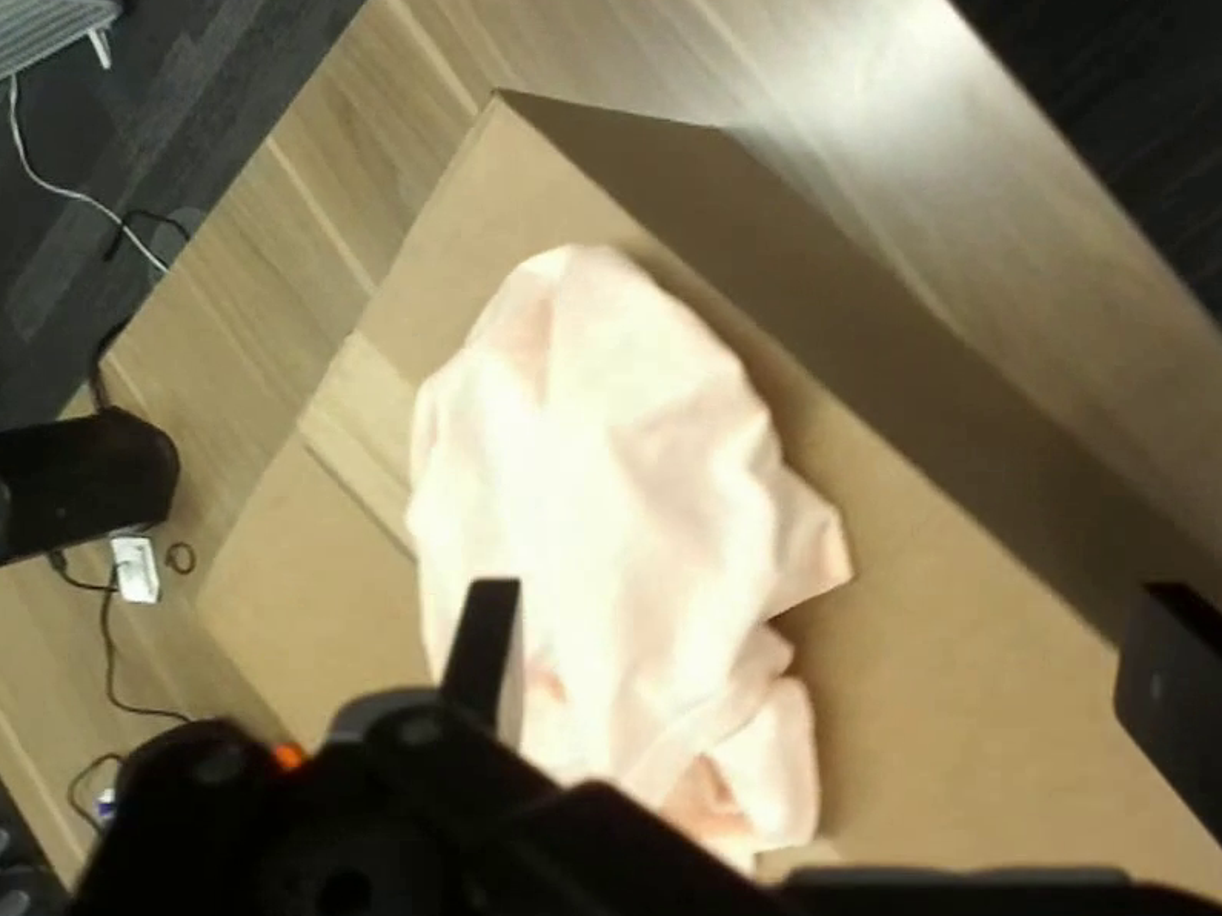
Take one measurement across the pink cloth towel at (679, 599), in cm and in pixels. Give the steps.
Actual size ≈ 21.2 cm
Opposite edges: (435, 374), (812, 721)
Size in pixels = √((812 - 435)² + (721 - 374)²) = 512 px
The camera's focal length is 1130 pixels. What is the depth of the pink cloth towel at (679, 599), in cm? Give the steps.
Distance from the camera = focal length × actual size / size in pixels = 1130 × 21.2 / 512 = 46.8 cm
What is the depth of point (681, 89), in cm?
73.8
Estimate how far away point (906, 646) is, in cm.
46.0
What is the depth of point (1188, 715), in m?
0.141
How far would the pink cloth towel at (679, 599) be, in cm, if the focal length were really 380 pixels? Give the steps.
Distance from the camera = focal length × actual size / size in pixels = 380 × 21.2 / 512 = 15.7 cm
